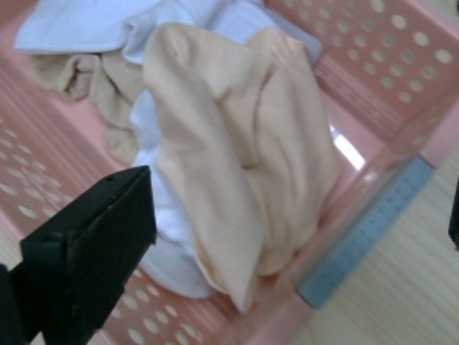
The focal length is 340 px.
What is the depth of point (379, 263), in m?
0.216
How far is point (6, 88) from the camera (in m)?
0.236
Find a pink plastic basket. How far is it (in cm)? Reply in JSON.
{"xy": [407, 75], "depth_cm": 20.4}
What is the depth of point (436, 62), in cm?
18.1
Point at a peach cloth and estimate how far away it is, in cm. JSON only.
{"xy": [249, 161], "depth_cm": 19.8}
